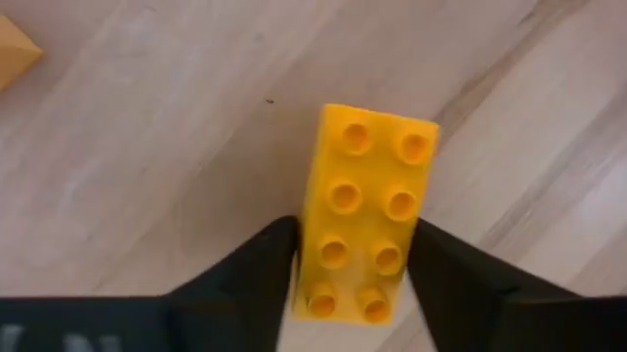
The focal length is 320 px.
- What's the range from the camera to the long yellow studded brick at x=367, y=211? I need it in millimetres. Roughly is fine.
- 86 mm
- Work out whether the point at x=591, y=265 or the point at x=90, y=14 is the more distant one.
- the point at x=591, y=265
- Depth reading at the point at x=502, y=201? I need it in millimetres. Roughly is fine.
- 115 mm
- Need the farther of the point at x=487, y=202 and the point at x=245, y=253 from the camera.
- the point at x=487, y=202
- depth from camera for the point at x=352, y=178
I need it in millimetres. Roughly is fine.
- 83 mm
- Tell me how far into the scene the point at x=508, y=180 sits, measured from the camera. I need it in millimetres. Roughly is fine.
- 114 mm
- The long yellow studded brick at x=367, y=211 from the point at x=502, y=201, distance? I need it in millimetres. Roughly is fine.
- 61 mm
